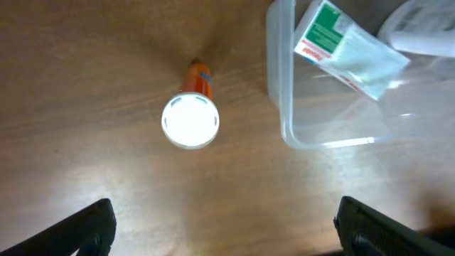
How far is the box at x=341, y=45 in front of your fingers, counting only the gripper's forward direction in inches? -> about 6.6 inches
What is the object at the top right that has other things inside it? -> A clear plastic bin
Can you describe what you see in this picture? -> An orange bottle with a white cap stands on a brown tabletop beside a clear bin holding a small printed box and a white object, with dark gripper fingers at the bottom corners.
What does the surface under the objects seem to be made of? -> Wood
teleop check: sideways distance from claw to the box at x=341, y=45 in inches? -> 4.4 inches to the right
